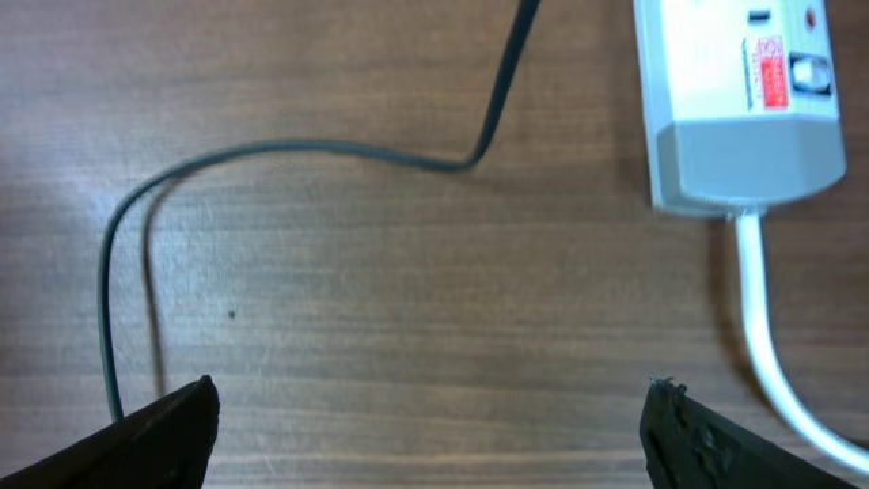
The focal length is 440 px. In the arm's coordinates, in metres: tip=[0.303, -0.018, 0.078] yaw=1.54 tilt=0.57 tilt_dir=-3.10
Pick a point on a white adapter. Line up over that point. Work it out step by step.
White adapter: at (740, 99)
Where the gripper would land: (441, 357)
Error right in the picture ~ 0.111 m
Error up in the picture ~ 0.097 m
Picture right, in the arm's axes = (cos(yaw), sin(yaw)) = (cos(1.54), sin(1.54)) = (0.031, 1.000)
Picture up, in the arm's axes = (-sin(yaw), cos(yaw)) = (-1.000, 0.031)
Move = error right * picture right + error up * picture up = 0.111 * (0.031, 1.000) + 0.097 * (-1.000, 0.031) = (-0.094, 0.114) m
Goal = tip + move = (0.303, -0.018) + (-0.094, 0.114) = (0.209, 0.096) m
Length of the move = sqrt((-0.094)**2 + 0.114**2) = 0.148 m
Lined up already (within 0.02 m)? 0.148 >= 0.02, so no
